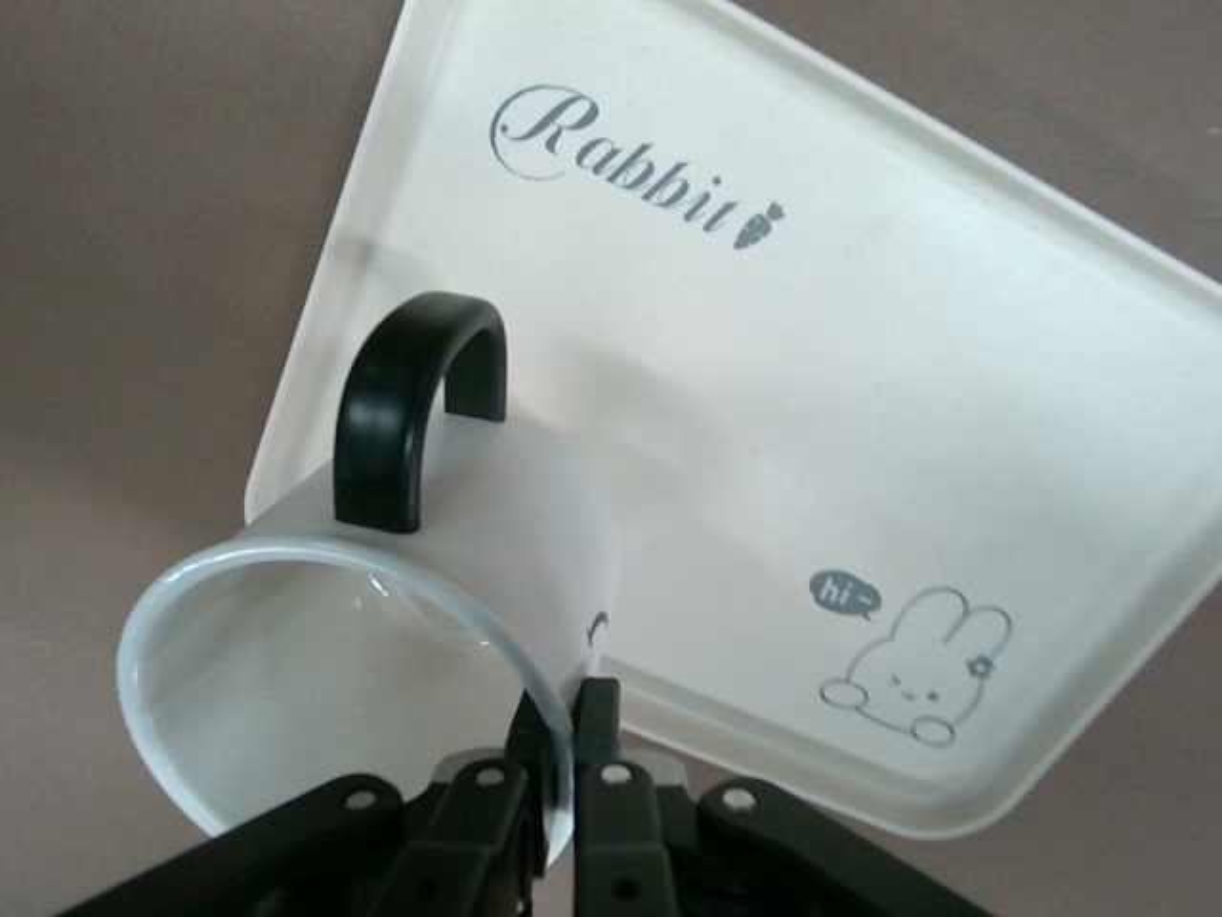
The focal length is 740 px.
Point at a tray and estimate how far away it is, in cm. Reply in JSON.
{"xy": [888, 402], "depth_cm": 23.5}
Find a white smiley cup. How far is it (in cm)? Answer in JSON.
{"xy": [371, 629], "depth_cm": 20.8}
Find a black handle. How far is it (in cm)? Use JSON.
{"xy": [443, 335], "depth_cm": 13.5}
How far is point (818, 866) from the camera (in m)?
0.096
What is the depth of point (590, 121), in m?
0.208
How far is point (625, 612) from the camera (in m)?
0.265
